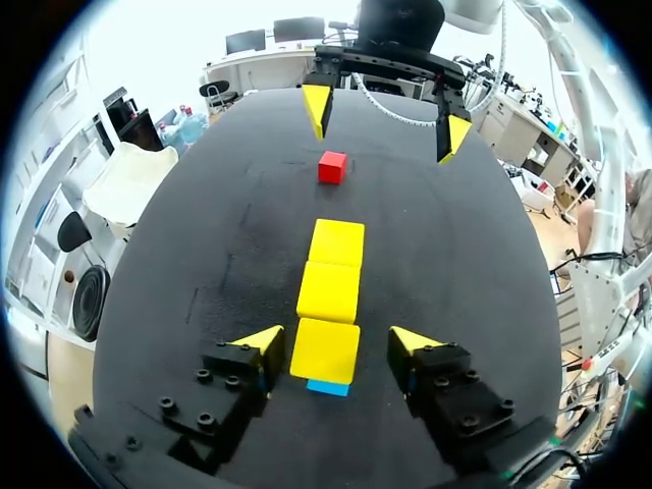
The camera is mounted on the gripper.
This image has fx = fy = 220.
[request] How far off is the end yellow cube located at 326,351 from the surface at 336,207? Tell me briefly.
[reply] My estimate is 7.6 inches.
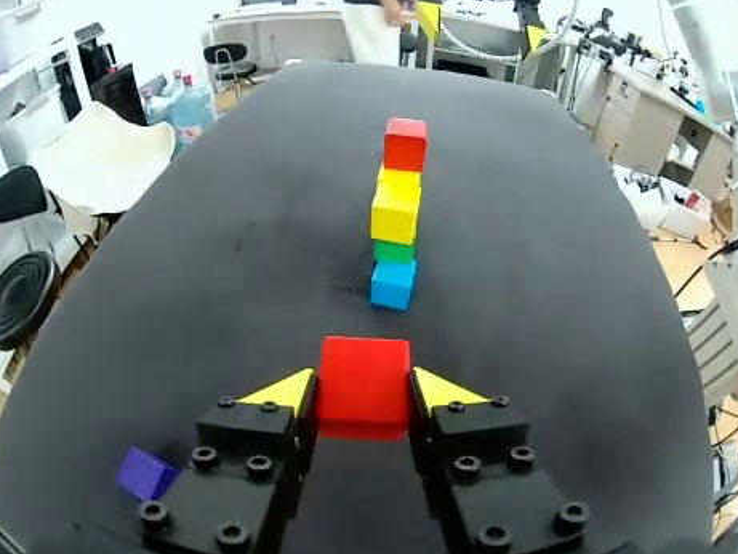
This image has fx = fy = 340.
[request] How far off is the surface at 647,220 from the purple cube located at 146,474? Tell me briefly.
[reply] My estimate is 89.7 inches.
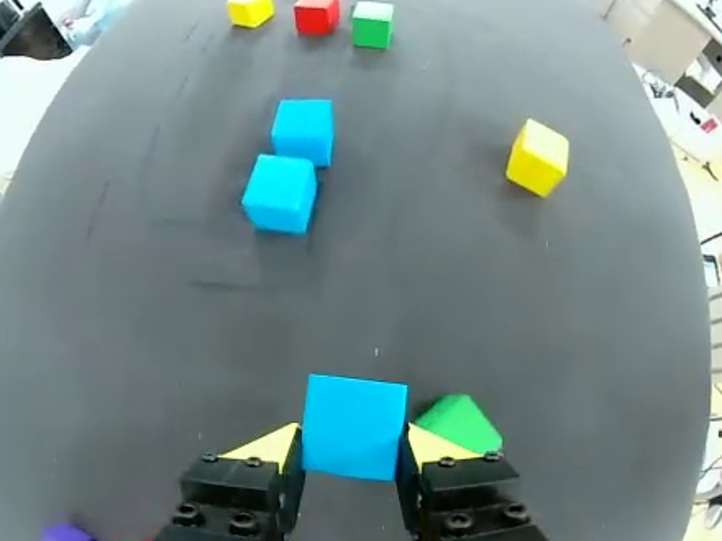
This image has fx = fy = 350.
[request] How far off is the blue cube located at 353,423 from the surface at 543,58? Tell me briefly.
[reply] My estimate is 13.8 inches.
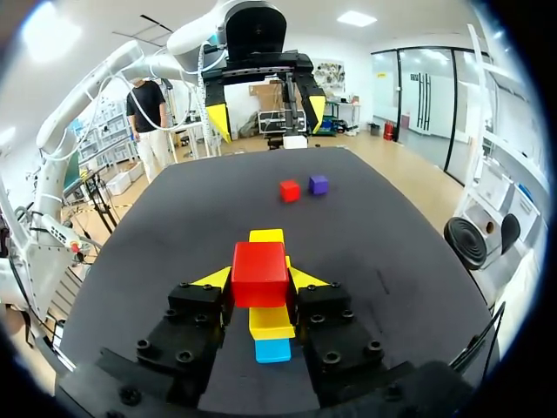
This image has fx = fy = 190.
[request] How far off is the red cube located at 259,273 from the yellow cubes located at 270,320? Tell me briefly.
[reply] My estimate is 1.6 inches.
